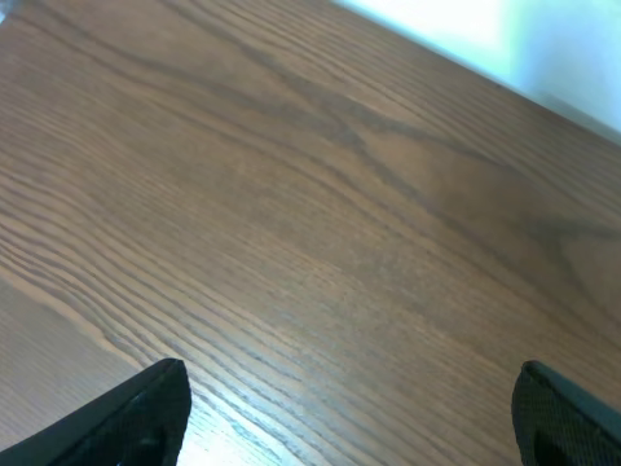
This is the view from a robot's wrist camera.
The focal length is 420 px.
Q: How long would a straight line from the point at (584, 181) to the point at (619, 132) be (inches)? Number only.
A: 2.4
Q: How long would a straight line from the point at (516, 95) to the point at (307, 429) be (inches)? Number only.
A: 12.9
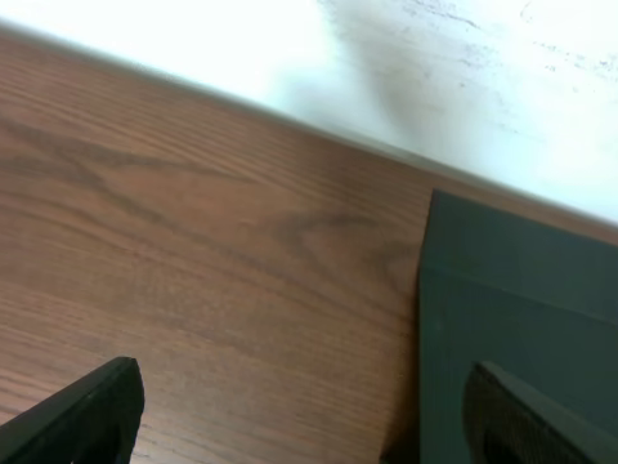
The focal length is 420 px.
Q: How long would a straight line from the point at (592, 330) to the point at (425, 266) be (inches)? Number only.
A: 6.6
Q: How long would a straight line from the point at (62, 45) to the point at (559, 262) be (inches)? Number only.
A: 20.8
